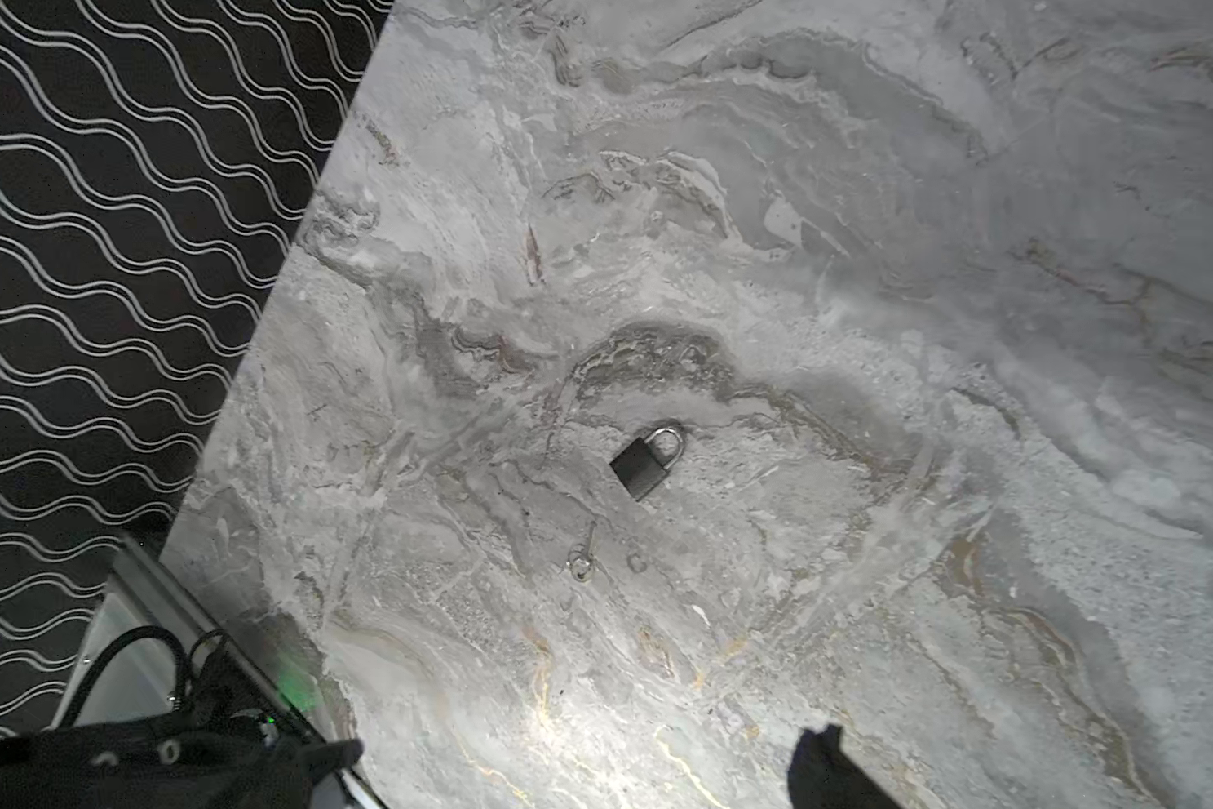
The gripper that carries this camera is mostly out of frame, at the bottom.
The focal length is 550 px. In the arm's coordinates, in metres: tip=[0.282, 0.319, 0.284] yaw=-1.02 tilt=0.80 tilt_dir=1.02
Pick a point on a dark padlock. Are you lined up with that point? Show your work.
Dark padlock: at (638, 464)
Going straight down, the gripper lands at: (730, 639)
Error right in the picture ≈ -0.050 m
Error up in the picture ≈ 0.104 m
Picture right, in the arm's axes = (cos(yaw), sin(yaw)) = (cos(-1.02), sin(-1.02)) = (0.523, -0.852)
Picture up, in the arm's axes = (-sin(yaw), cos(yaw)) = (0.852, 0.523)
Move = error right · picture right + error up · picture up = -0.050 · (0.523, -0.852) + 0.104 · (0.852, 0.523) = (0.062, 0.097) m
Goal = tip + move = (0.282, 0.319) + (0.062, 0.097) = (0.344, 0.416) m
Distance to move = √(0.062² + 0.097²) = 0.115 m
Lined up (within 0.02 m)? 0.115 ≥ 0.02, so no
